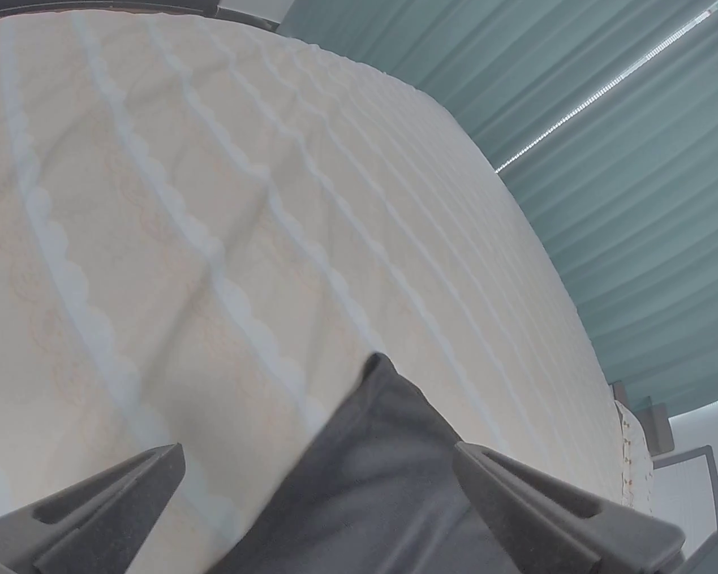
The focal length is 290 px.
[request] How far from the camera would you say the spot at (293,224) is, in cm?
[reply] roughly 22.0 cm
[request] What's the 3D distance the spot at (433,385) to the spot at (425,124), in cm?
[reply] roughly 64.5 cm
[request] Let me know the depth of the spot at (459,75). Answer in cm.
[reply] roughly 126.4 cm
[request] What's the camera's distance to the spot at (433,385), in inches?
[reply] roughly 9.7 in
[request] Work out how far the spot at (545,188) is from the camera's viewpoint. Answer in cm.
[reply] roughly 126.3 cm
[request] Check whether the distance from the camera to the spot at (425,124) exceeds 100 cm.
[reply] no
